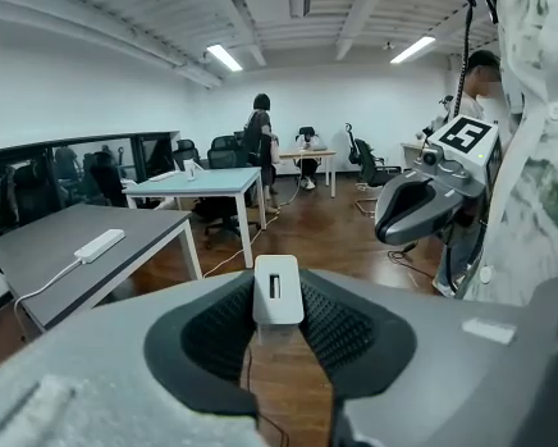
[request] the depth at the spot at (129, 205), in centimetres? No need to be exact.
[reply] Approx. 146 centimetres.
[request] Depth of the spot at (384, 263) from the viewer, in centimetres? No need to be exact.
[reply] Approx. 161 centimetres.
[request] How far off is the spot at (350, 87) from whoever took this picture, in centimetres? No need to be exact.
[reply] Approx. 320 centimetres.
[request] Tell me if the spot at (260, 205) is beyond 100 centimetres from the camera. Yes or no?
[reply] Yes.
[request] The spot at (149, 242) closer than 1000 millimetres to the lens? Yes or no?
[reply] Yes.
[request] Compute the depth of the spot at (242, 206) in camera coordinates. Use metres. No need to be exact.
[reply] Approx. 1.40 metres.
